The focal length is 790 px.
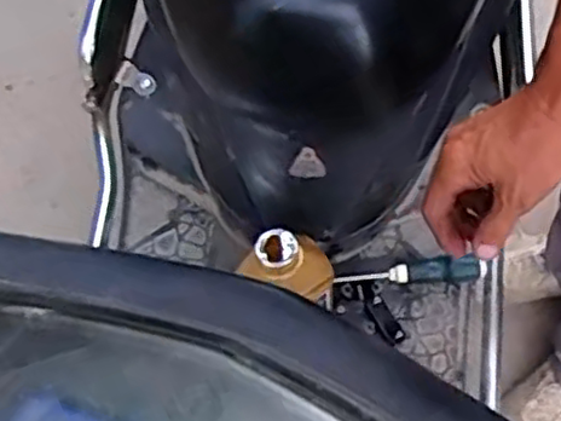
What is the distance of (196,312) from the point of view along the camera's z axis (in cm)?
22.0

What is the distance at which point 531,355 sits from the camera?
1.22 metres

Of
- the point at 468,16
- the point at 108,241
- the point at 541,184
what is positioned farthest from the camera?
the point at 108,241

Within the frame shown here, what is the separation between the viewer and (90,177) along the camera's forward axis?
1.25m

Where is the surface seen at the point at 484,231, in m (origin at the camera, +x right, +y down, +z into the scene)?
(0.146, 0.015, 0.563)

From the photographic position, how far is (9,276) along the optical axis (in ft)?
0.73

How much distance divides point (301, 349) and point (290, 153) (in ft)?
1.90

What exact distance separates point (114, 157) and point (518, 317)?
666 mm

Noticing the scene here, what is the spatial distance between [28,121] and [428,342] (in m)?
0.82

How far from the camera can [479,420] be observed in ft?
0.66

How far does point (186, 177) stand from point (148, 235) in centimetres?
7.9

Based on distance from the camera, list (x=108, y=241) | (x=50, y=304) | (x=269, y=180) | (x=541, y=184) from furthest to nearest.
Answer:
(x=108, y=241) → (x=269, y=180) → (x=541, y=184) → (x=50, y=304)

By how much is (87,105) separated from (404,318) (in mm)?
433

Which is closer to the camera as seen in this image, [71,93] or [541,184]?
[541,184]

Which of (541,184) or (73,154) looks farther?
(73,154)

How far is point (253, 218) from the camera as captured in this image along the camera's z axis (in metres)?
0.86

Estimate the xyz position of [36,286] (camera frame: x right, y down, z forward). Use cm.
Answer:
(-6.7, 2.1, 22.1)

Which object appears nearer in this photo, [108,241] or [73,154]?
[108,241]

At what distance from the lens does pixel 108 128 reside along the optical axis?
92.2cm

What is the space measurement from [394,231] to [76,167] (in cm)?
59.2

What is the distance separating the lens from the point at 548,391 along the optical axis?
1.14 m

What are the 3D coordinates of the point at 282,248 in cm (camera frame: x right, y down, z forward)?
(0.2, 3.2, 67.3)

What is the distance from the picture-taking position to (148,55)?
0.94 meters
